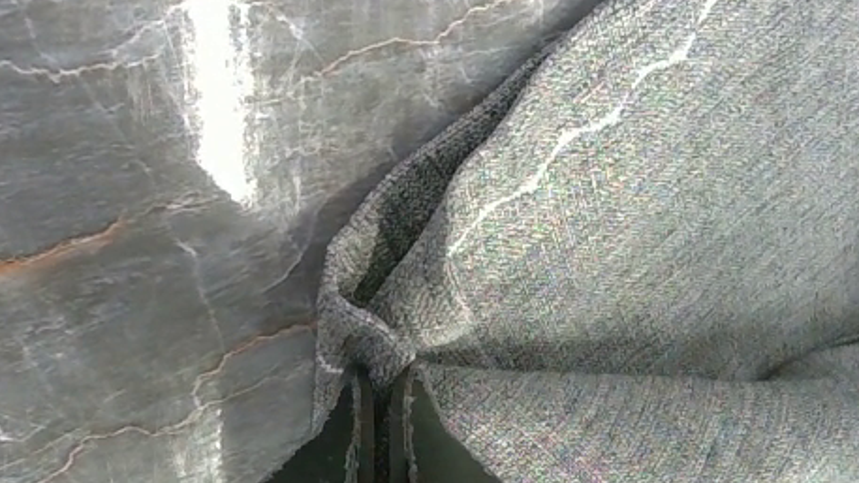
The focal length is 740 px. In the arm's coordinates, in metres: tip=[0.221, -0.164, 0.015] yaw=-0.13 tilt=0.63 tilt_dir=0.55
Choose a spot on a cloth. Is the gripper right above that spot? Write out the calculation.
Cloth: at (666, 273)
Going straight down, the gripper lands at: (366, 365)
Error right in the picture: about 0.087 m
Error up in the picture: about 0.000 m
Picture right, in the arm's axes = (cos(yaw), sin(yaw)) = (cos(-0.13), sin(-0.13)) = (0.992, -0.130)
Picture up, in the arm's axes = (-sin(yaw), cos(yaw)) = (0.130, 0.992)
Move = error right * picture right + error up * picture up = 0.087 * (0.992, -0.130) + 0.000 * (0.130, 0.992) = (0.086, -0.011) m
Target = tip + move = (0.221, -0.164) + (0.086, -0.011) = (0.307, -0.175) m
Length of the move = sqrt(0.086^2 + (-0.011)^2) = 0.087 m
Lined up (within 0.02 m)? 0.087 >= 0.02, so no
